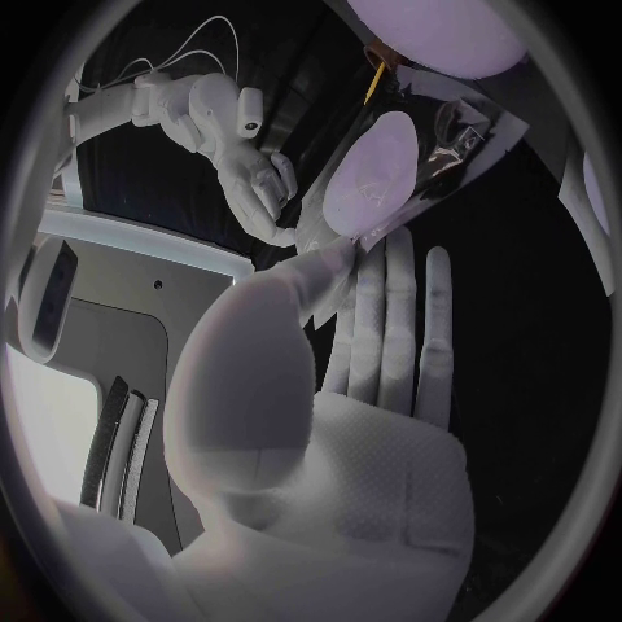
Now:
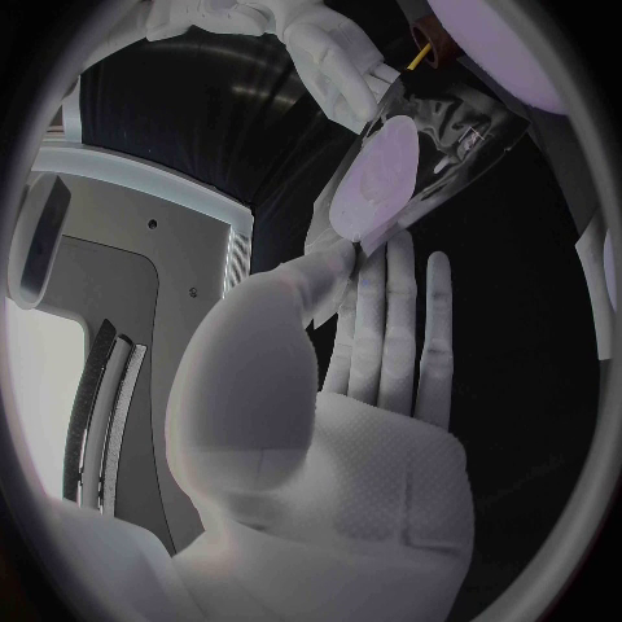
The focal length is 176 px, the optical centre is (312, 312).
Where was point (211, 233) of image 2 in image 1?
[215, 288]
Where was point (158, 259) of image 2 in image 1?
[167, 317]
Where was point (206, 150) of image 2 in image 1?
[203, 210]
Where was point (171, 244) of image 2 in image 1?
[178, 301]
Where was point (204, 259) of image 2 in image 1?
hidden
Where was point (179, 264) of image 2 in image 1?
[187, 320]
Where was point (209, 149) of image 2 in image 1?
[205, 209]
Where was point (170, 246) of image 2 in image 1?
[177, 304]
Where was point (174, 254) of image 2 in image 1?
[181, 311]
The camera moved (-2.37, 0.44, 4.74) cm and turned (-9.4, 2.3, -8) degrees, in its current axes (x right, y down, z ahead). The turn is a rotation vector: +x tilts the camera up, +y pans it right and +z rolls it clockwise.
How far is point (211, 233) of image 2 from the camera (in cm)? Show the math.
Same point in image 1: (215, 288)
Lens distortion: too large to triangulate
Depth: about 121.6 cm
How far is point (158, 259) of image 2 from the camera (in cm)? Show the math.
Same point in image 1: (167, 317)
Lens distortion: too large to triangulate
Depth: about 93.5 cm
